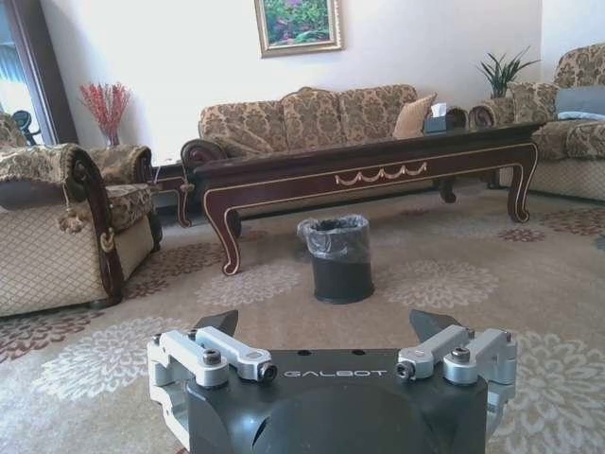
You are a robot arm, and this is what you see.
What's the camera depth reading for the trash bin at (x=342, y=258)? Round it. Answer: approx. 1.3 m
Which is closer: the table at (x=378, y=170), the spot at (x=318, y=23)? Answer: the table at (x=378, y=170)
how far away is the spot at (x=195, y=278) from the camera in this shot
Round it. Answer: approx. 1.8 m
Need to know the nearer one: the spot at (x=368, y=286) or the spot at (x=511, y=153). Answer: the spot at (x=368, y=286)
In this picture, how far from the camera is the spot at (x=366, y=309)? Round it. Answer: approx. 1.3 m
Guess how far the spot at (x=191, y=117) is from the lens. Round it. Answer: approx. 3.6 m
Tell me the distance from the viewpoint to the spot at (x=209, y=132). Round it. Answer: approx. 3.3 m
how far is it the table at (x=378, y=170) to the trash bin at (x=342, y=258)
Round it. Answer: approx. 0.7 m
